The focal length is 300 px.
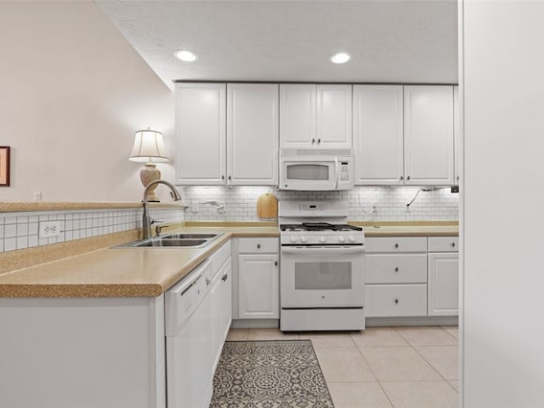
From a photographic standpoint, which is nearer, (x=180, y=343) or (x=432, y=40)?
(x=180, y=343)

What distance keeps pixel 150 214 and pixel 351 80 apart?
89.6 inches

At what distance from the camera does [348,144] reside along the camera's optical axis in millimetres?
3055

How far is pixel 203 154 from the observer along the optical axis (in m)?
3.00

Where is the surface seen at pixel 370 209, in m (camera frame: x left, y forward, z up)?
(-1.08, 3.32, -0.06)

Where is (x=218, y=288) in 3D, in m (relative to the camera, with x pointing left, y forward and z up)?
(0.35, 2.01, -0.56)

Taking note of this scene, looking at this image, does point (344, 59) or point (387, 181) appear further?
point (387, 181)

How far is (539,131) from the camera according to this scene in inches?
26.8

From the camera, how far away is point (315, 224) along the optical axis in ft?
10.2

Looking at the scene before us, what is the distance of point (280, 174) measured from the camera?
2956 millimetres

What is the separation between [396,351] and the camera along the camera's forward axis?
2.29 m

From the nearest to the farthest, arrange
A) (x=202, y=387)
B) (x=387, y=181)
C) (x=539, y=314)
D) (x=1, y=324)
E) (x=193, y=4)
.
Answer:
1. (x=539, y=314)
2. (x=1, y=324)
3. (x=202, y=387)
4. (x=193, y=4)
5. (x=387, y=181)

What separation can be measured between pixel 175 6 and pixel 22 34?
3038 mm

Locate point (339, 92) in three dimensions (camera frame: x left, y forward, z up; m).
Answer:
(-0.69, 3.06, 1.13)

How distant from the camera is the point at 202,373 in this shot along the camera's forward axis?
1419mm

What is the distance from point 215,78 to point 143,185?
1359 mm

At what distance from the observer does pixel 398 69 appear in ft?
9.15

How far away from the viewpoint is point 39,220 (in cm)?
119

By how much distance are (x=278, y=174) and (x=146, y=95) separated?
186 centimetres

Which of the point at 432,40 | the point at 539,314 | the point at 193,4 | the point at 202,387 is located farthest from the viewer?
the point at 432,40

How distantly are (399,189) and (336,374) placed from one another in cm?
210

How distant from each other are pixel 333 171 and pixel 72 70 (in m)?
3.27

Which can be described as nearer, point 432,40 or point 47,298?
point 47,298
